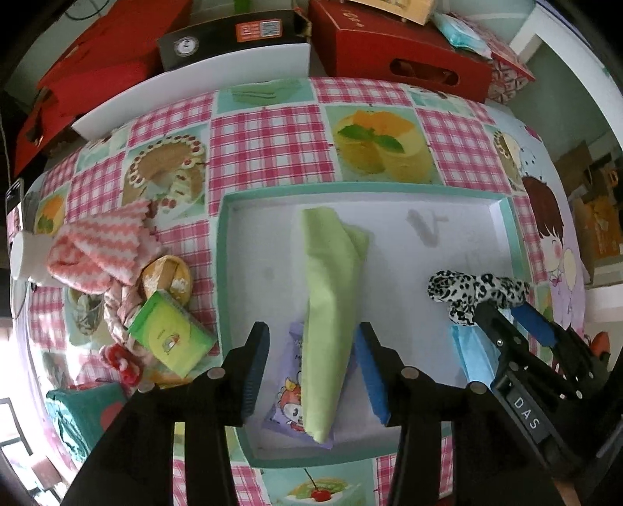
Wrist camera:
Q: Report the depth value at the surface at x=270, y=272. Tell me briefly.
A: Approximately 19.5 cm.
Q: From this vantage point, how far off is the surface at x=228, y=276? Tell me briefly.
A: 18.9 cm, roughly.
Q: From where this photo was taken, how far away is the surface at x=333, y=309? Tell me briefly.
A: Approximately 16.5 cm.
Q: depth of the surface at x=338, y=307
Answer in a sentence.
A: I'd estimate 16.5 cm.
